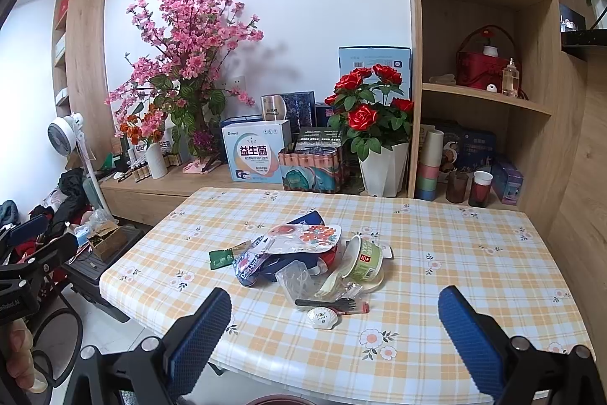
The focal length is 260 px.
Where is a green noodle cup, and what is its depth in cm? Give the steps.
Location: (361, 260)
Opposite edges: (357, 280), (367, 240)
Size in the image = √((367 − 357)² + (280 − 240)²) = 41 px
Actual size ≈ 7.7 cm
Depth = focal length × actual size ÷ size in the image = 260 × 7.7 ÷ 41 = 48.8 cm
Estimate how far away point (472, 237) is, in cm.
61.2
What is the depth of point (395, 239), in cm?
62.3
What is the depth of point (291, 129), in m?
0.976
